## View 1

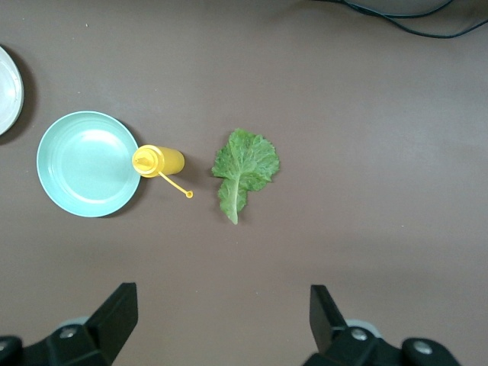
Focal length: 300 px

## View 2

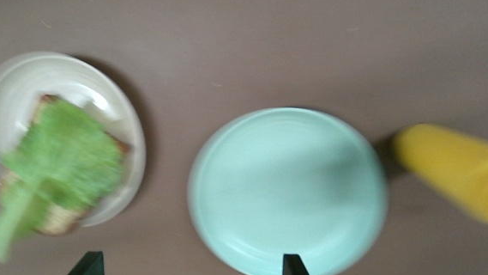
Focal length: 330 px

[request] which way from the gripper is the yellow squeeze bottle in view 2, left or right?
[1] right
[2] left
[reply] 1
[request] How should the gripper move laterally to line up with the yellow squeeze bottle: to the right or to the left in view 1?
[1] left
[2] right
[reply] 1
